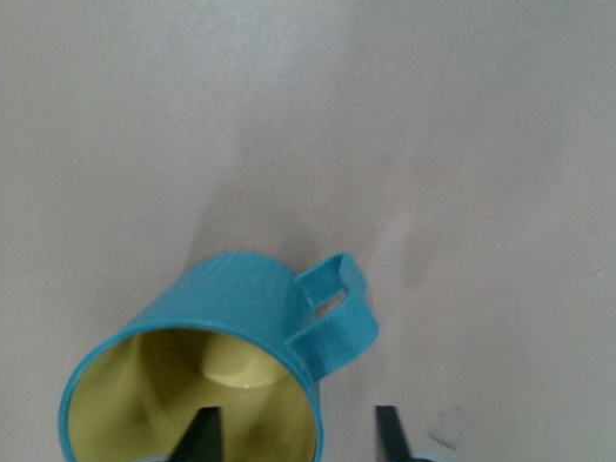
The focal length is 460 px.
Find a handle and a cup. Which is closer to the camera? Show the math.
Handle: at (341, 335), depth ≈ 15.6 cm
Cup: at (142, 395), depth ≈ 18.3 cm
Depths: 15.6 < 18.3
Answer: handle
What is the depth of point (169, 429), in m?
0.18
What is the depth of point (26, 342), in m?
0.24
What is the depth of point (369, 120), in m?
0.21
